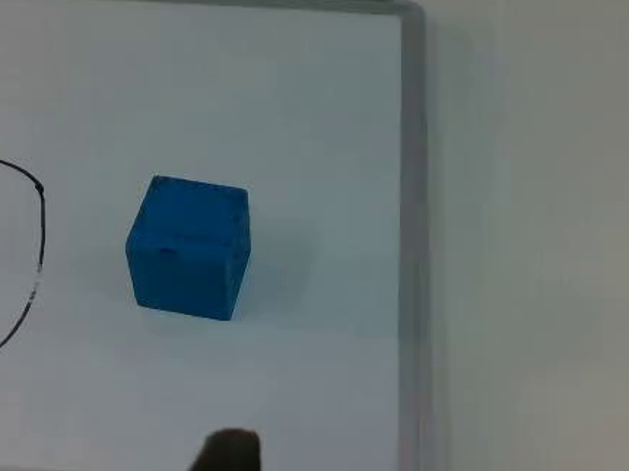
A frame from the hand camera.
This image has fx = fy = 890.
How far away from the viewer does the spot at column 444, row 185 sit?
531 millimetres
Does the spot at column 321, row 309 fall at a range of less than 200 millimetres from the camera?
no
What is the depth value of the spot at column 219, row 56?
603 millimetres
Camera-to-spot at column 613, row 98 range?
585 millimetres
